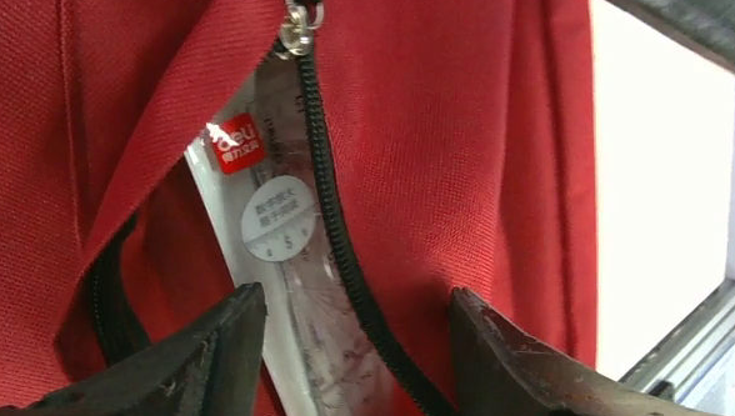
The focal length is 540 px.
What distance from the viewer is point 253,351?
13.0 centimetres

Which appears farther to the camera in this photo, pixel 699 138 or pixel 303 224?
pixel 699 138

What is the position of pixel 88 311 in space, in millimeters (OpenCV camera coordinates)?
(-68, 25, 127)

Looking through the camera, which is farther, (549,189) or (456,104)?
(549,189)

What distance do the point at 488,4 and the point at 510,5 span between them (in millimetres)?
14

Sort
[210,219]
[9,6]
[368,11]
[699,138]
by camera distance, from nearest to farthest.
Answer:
[9,6], [210,219], [368,11], [699,138]

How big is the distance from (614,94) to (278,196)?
0.358m

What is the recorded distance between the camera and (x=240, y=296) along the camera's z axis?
0.128m

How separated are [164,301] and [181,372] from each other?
6.9 cm

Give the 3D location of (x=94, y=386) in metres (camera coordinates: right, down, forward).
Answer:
(-0.041, 0.027, 0.078)

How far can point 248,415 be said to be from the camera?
0.406ft

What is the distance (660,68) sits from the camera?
0.462m

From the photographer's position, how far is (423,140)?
0.161 m

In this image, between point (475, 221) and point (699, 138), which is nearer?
point (475, 221)

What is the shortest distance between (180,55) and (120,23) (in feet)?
0.068

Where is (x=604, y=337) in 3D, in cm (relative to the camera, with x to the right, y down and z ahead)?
(20.9, 11.5, 47.7)

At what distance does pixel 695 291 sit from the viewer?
1.926 feet

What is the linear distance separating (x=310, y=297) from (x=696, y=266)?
558 millimetres

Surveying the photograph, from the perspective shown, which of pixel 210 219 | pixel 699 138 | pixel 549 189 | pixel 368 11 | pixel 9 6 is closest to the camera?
pixel 9 6

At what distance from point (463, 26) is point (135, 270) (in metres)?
0.125

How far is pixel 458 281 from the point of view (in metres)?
0.155

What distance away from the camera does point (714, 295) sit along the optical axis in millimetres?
641

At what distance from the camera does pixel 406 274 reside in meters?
0.150
